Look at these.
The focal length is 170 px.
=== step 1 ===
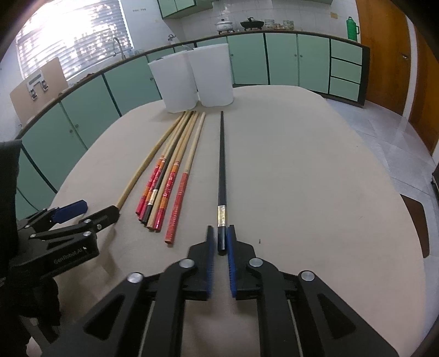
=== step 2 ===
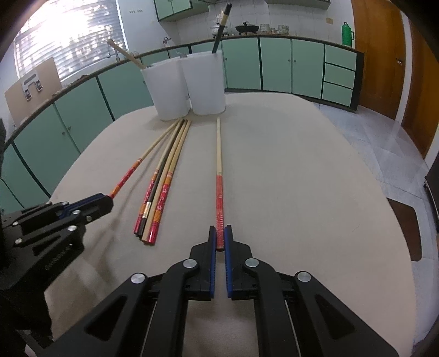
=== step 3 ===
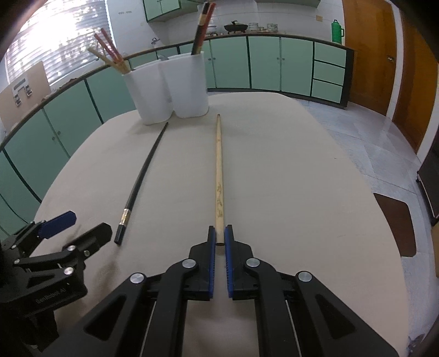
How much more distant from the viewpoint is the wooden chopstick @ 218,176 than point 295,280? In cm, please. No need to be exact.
11
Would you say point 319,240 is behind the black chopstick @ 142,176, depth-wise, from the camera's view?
no
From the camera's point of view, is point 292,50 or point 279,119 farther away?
point 292,50
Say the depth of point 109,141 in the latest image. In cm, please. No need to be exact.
30
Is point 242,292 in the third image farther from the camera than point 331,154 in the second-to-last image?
no
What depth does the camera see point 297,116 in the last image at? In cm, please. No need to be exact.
26
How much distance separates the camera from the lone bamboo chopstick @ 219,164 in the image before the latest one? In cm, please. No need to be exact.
19
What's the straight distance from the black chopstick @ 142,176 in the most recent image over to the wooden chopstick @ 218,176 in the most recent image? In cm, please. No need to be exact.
10
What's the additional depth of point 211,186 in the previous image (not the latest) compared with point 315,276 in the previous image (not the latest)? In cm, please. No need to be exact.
8
